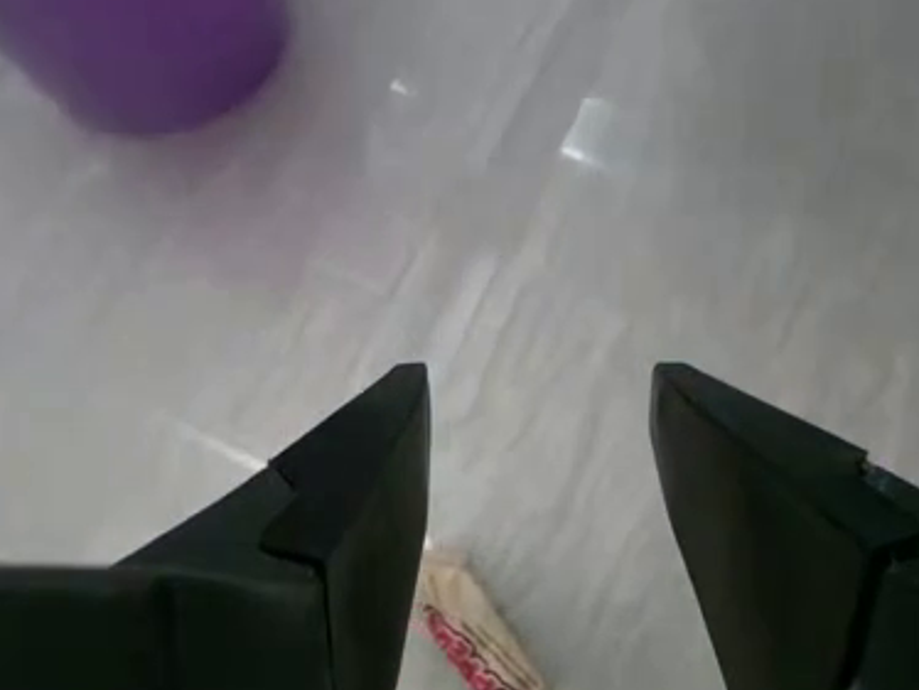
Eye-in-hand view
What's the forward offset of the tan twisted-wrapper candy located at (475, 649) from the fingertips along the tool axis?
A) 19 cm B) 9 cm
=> B) 9 cm
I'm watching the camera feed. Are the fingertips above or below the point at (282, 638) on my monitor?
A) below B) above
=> B) above
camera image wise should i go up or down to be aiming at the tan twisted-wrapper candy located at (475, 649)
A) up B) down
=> B) down
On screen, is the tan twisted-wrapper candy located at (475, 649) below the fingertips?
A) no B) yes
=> B) yes
